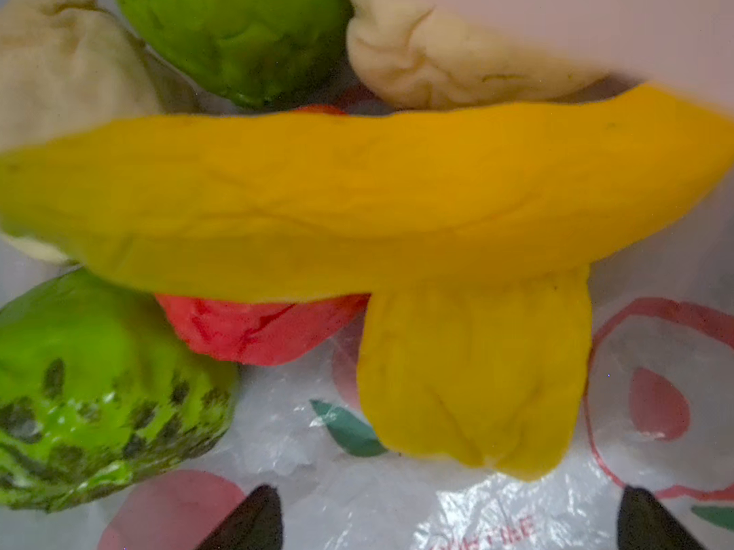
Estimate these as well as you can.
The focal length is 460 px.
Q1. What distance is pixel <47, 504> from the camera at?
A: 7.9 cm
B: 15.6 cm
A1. B

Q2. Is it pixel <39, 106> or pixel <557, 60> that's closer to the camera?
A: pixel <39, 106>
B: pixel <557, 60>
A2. B

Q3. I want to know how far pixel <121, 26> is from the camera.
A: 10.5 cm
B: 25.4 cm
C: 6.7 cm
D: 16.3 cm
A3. D

